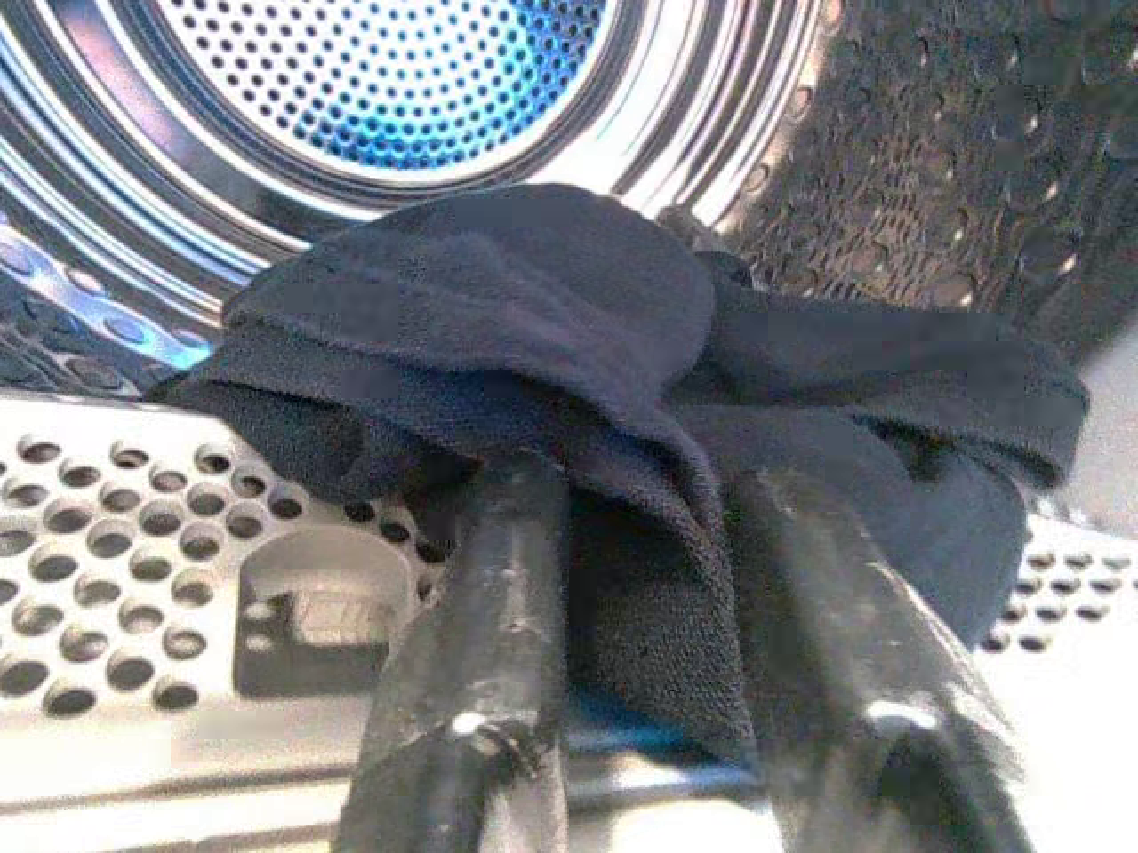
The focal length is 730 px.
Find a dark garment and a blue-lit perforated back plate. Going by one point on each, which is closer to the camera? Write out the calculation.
Dark garment: at (459, 329), depth ~ 10.1 cm
Blue-lit perforated back plate: at (393, 84), depth ~ 54.7 cm
Comparison: 10.1 < 54.7
Closer: dark garment
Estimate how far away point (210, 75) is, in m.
0.50
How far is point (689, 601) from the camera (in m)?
0.09
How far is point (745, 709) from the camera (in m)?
0.08
